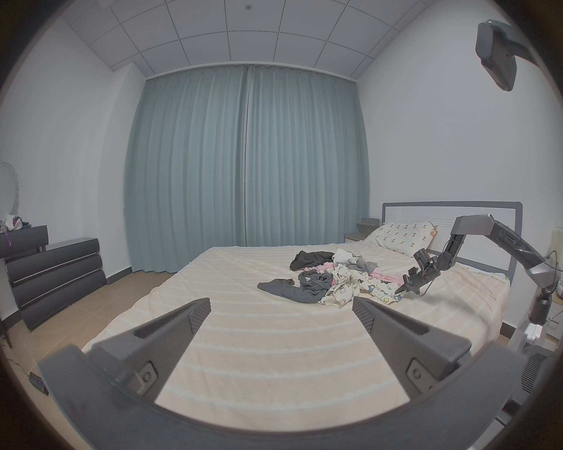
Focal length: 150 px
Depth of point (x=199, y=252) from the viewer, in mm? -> The camera is 1682 mm from point (x=199, y=252).
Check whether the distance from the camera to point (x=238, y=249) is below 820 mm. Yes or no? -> No.
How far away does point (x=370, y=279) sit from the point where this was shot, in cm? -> Depth: 62.2 cm.
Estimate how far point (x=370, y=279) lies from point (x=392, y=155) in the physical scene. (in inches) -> That's roughly 63.4 in.
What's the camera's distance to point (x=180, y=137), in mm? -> The depth is 1506 mm.
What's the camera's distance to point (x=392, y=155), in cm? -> Looks like 143.8 cm.
